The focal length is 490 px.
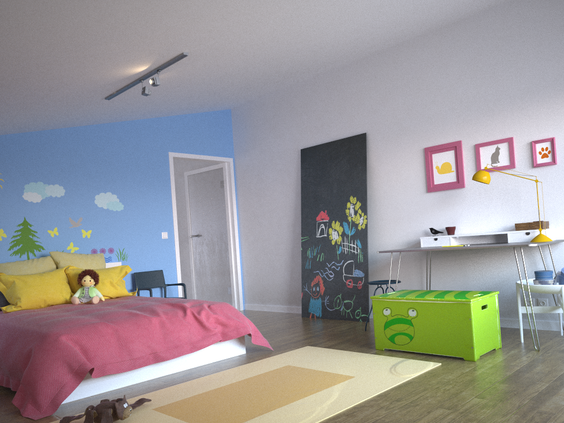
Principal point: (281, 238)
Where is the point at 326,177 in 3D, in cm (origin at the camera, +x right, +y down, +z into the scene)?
(51, -70, 561)

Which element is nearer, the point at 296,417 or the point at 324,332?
the point at 296,417

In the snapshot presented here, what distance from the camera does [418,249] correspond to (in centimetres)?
412

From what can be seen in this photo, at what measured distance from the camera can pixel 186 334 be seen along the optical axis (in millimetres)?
3566

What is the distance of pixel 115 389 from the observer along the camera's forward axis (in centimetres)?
321

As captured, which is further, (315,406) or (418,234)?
(418,234)

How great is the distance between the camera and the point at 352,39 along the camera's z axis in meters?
4.25

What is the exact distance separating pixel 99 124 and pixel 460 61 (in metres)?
3.85

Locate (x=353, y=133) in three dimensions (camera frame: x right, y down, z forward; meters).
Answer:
(0.79, -1.17, 5.41)

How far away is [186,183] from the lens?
7396 mm

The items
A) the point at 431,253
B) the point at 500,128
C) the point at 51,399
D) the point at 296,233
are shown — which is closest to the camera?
the point at 51,399

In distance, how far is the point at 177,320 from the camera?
359 centimetres

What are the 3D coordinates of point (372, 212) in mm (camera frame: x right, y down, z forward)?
(975, -282, 5278)

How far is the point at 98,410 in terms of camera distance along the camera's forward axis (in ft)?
8.18

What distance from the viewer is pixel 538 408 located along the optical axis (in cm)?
235

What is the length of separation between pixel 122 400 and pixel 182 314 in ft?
3.84

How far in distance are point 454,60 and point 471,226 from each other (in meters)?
1.56

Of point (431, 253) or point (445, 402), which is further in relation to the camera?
point (431, 253)

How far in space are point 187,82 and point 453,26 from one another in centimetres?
253

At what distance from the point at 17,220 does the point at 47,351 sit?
93.8 inches

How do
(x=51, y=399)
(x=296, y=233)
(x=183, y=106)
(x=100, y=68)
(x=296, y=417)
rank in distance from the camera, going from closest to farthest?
1. (x=296, y=417)
2. (x=51, y=399)
3. (x=100, y=68)
4. (x=183, y=106)
5. (x=296, y=233)

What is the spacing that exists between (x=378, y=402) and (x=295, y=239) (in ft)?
11.9

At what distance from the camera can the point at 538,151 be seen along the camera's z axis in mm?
4076
